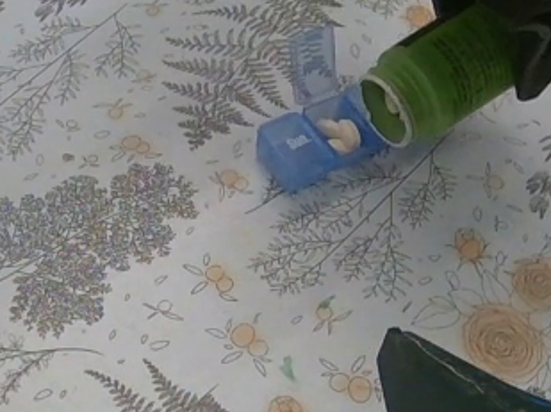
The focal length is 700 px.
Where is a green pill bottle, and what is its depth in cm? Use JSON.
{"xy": [453, 66], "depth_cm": 32.3}
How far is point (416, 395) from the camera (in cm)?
12.8
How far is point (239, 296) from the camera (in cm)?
35.4
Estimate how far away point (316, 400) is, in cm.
32.8
